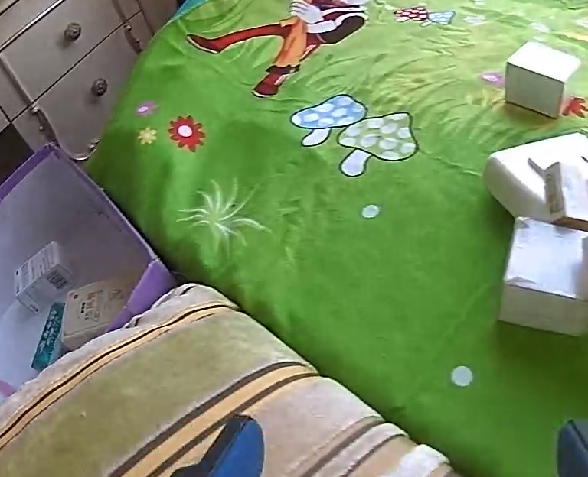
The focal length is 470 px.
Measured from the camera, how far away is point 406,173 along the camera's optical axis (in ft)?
0.938

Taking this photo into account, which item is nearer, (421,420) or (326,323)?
(421,420)

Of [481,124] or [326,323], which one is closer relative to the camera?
[326,323]

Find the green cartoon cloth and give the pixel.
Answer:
(328, 248)

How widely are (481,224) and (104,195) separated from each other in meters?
0.285

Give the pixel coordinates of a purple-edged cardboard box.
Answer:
(22, 202)

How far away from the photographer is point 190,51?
0.412 metres

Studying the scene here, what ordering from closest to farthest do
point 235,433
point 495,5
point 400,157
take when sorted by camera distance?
point 235,433 < point 400,157 < point 495,5

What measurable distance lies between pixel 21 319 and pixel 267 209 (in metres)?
0.379

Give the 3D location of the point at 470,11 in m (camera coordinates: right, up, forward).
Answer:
(0.162, 0.235, 0.413)

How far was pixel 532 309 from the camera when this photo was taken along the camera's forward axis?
19.0 cm

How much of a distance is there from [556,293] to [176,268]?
231 millimetres

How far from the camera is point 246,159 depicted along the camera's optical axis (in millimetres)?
339

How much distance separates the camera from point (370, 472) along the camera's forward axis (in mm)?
131

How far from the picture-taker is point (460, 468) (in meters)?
0.177

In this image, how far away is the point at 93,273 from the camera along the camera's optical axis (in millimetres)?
485

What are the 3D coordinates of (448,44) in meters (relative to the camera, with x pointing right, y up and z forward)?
(0.126, 0.176, 0.377)

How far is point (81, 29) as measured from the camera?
25.05 inches

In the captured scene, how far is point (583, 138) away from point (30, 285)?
521mm
